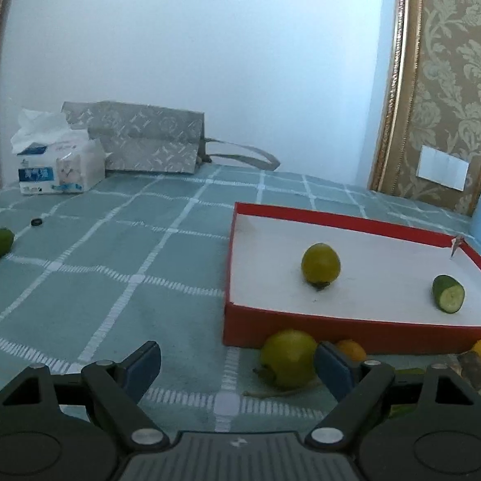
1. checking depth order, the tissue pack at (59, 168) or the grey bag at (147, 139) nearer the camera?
The tissue pack.
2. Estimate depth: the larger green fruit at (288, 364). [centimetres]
Roughly 15.8 cm.
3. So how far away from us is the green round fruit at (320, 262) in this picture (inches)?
Roughly 9.9 in.
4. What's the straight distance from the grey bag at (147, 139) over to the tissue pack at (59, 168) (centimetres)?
Roughly 17.8 cm.
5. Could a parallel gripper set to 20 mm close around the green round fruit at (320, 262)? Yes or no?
No.
